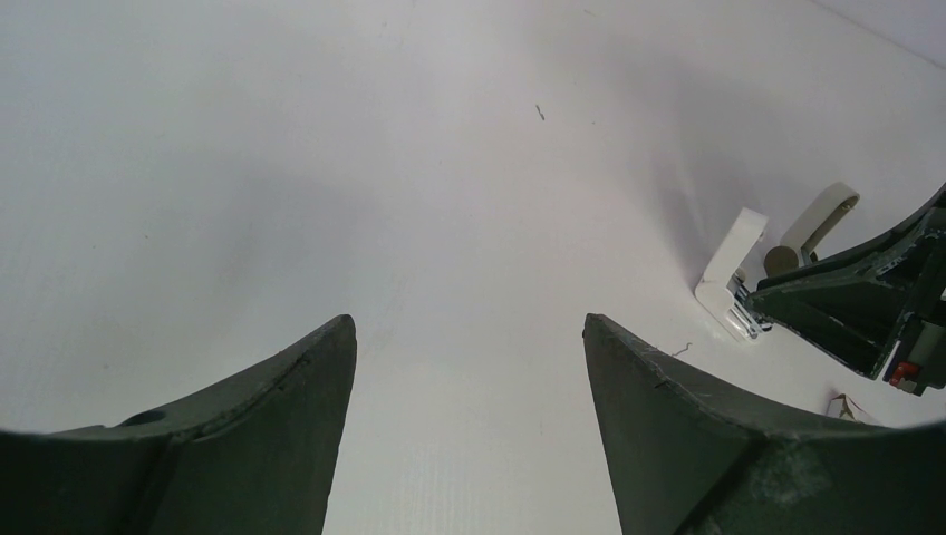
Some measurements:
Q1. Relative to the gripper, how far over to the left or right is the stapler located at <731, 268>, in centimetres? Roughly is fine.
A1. right 17

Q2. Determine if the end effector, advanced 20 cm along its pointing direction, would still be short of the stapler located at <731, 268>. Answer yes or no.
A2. No.

